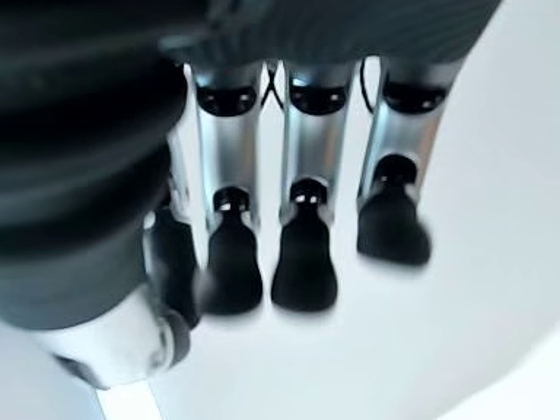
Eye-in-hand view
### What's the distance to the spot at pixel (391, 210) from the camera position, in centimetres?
12.6

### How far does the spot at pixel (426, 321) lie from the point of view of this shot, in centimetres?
47.7

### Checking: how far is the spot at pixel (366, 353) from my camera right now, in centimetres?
51.8

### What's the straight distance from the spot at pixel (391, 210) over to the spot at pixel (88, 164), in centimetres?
8.6

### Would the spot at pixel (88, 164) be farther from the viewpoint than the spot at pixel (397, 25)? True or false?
False

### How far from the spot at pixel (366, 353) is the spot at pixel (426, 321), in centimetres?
8.2

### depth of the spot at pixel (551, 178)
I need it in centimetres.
41.8

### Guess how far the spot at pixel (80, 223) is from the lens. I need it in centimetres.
6.5

